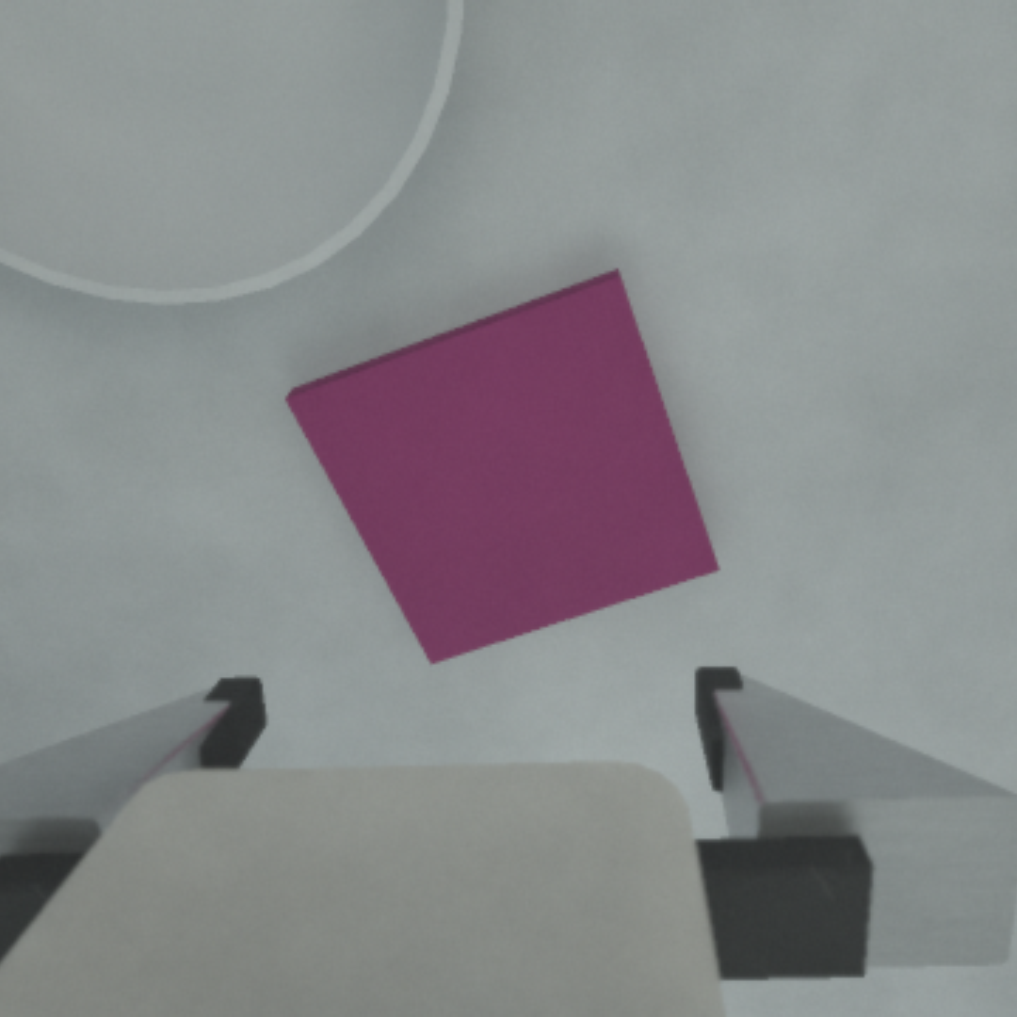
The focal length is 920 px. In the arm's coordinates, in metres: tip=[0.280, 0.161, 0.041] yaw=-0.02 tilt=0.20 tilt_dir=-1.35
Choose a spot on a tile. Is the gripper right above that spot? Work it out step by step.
Tile: at (512, 470)
Spot straight below the gripper: (500, 412)
Offset right in the picture ~ 0.001 m
Offset up in the picture ~ -0.018 m
Picture right, in the arm's axes = (cos(yaw), sin(yaw)) = (cos(-0.02), sin(-0.02)) = (1.000, -0.020)
Picture up, in the arm's axes = (-sin(yaw), cos(yaw)) = (0.020, 1.000)
Move = offset right * picture right + offset up * picture up = 0.001 * (1.000, -0.020) + (-0.018) * (0.020, 1.000) = (0.001, -0.018) m
Target = tip + move = (0.280, 0.161) + (0.001, -0.018) = (0.281, 0.143) m
Distance to move = sqrt(0.001**2 + (-0.018)**2) = 0.018 m
Lined up (within 0.02 m)? 0.018 < 0.02, so yes
